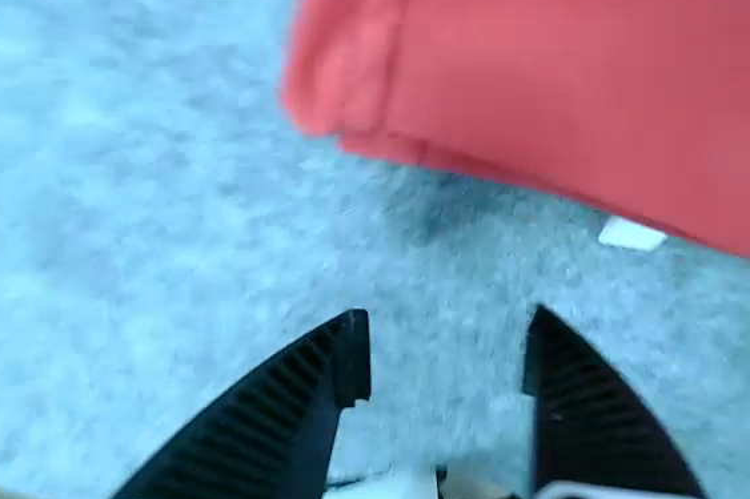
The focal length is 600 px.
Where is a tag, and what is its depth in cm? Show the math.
Position in the image: (632, 233)
Edges: (602, 228), (662, 240)
Span in pixels = √((662 - 602)² + (240 - 228)²) = 61 px
True span ≈ 1.7 cm
Depth = focal length · true span / span in pixels = 600 · 1.7 / 61 = 16.7 cm
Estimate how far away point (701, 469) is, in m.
0.228
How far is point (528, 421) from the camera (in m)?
0.206
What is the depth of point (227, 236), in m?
0.156
